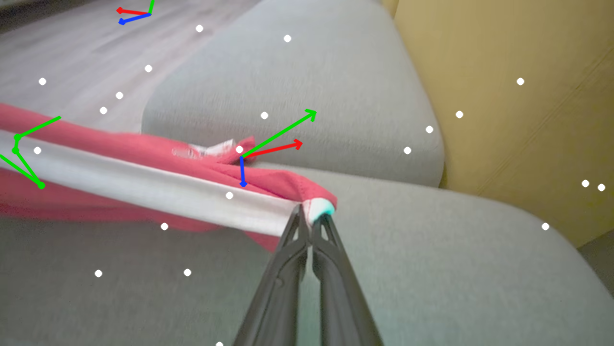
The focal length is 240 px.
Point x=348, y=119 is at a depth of 39.0cm.
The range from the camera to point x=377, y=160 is 38.7cm.
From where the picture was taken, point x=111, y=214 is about 19.6cm away.
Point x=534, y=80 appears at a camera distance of 29.4cm.
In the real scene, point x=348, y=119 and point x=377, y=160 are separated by 8.2cm, point to point.
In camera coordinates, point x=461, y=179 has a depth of 41.3cm.
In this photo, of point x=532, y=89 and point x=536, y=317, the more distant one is point x=532, y=89.
